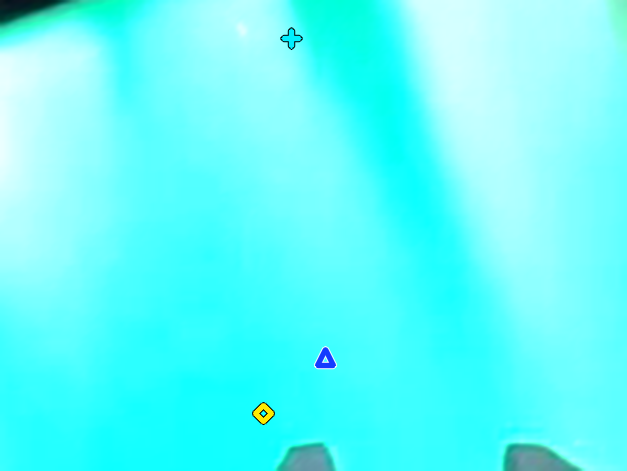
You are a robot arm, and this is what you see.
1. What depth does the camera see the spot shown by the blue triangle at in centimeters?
32.0 centimeters or so.
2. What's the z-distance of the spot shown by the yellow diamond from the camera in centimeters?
Estimated at 30.8 centimeters.
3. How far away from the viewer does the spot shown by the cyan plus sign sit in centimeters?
Approximately 53.6 centimeters.
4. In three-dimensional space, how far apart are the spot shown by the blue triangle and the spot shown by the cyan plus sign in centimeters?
Estimated: 25.7 centimeters.
